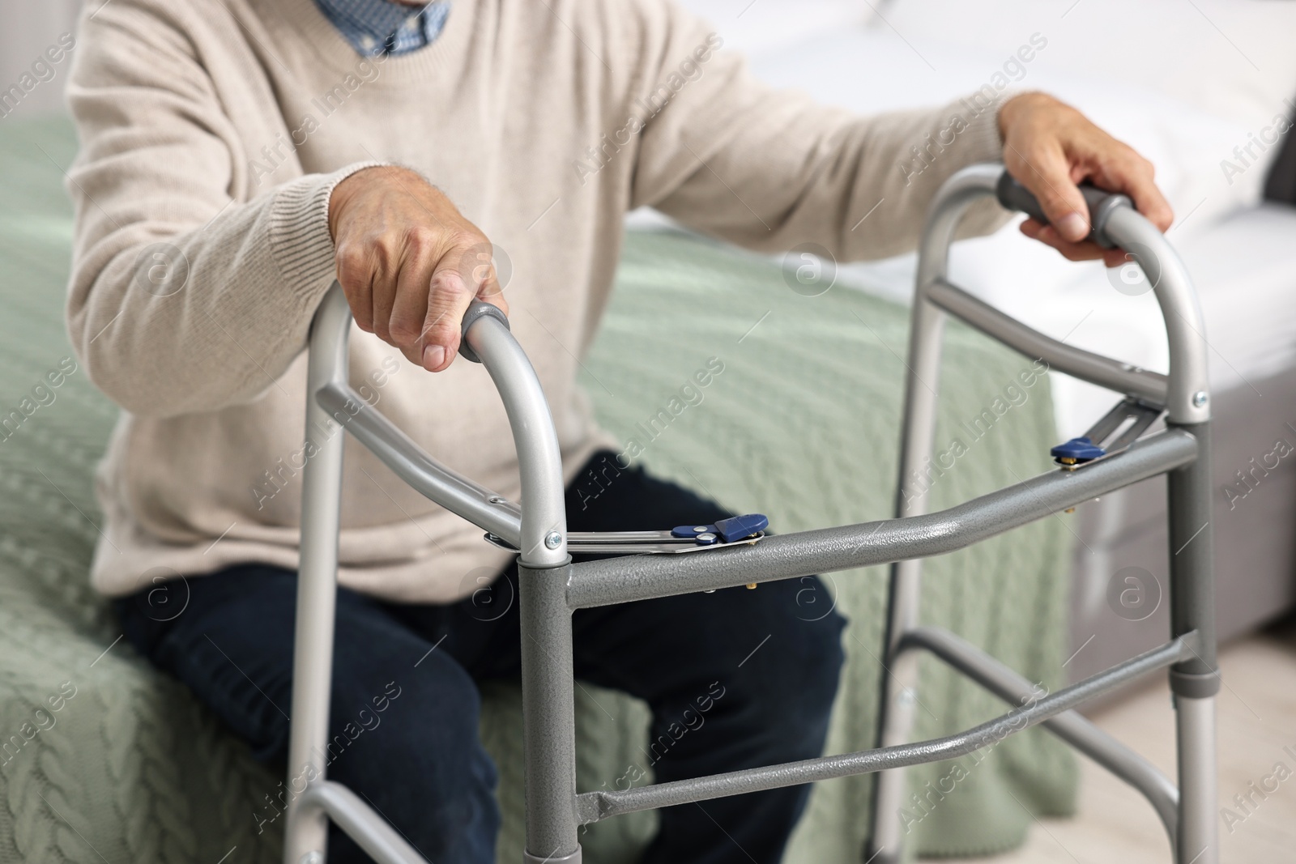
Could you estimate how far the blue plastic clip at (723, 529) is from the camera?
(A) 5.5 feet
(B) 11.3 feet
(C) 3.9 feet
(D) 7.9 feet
(C) 3.9 feet
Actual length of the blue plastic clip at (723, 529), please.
0.2 feet
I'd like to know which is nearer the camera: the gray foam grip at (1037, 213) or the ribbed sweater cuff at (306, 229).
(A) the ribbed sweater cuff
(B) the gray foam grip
(A) the ribbed sweater cuff
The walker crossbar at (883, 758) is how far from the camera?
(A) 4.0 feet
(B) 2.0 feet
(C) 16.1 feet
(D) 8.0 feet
(A) 4.0 feet
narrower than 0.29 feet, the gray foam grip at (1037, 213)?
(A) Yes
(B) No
(A) Yes
